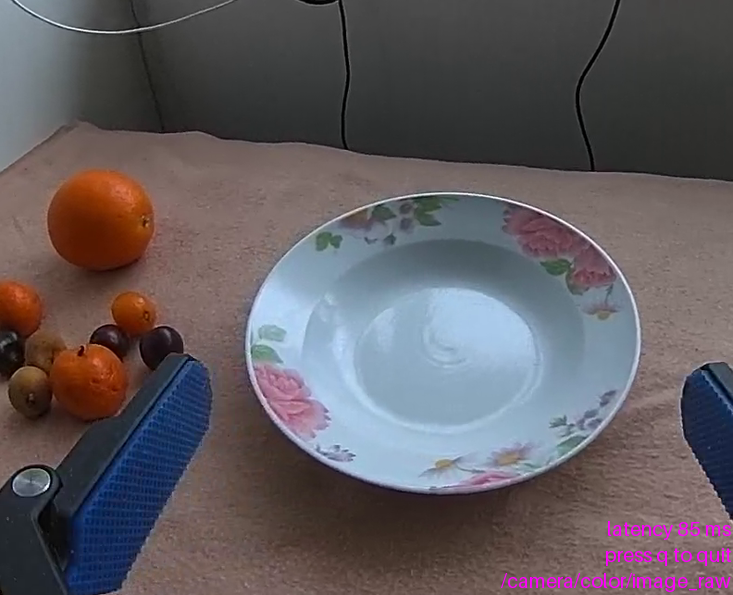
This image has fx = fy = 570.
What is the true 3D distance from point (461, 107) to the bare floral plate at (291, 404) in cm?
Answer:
I get 37.2 cm.
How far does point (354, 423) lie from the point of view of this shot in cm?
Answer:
I'd say 24.1 cm.
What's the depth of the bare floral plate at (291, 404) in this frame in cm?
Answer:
Somewhere near 23.7 cm.
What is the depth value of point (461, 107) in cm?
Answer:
About 50.9 cm.
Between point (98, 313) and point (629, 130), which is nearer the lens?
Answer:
Closer: point (98, 313)
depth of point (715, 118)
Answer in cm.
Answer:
Its depth is about 43.7 cm.
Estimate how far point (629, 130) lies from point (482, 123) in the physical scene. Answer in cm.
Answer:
14.2 cm or so.
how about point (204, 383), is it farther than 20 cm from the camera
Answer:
nope
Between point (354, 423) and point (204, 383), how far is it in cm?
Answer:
I get 13.6 cm.
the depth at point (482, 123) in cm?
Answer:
The depth is 51.4 cm.
